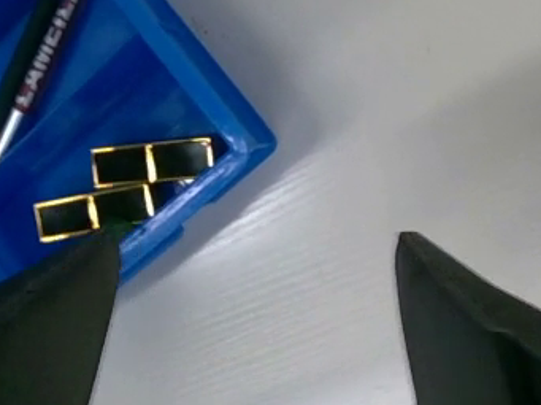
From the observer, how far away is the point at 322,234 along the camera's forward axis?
1.193 ft

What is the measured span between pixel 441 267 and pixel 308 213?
0.796ft

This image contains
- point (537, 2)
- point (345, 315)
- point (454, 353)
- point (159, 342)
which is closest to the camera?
point (454, 353)

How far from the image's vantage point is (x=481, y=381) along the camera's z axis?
9.6cm

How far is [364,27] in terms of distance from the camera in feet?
1.130

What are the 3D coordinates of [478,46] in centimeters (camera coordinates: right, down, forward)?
(11.3, -8.5, 33.2)

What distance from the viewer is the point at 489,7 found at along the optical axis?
32.9 centimetres

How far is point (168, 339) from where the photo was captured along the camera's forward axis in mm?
393

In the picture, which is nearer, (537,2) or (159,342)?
(537,2)

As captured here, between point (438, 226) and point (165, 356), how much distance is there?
0.185 m

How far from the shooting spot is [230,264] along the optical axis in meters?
0.379

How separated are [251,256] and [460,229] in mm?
122

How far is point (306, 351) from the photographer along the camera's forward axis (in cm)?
37.5

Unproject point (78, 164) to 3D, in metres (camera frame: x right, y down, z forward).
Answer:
(-0.118, -0.024, 0.385)

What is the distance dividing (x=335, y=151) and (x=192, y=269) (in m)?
0.113

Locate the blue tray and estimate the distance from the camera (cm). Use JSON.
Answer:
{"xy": [218, 113], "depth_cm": 28.3}

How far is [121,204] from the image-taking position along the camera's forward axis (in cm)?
36.2

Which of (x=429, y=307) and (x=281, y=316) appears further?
(x=281, y=316)
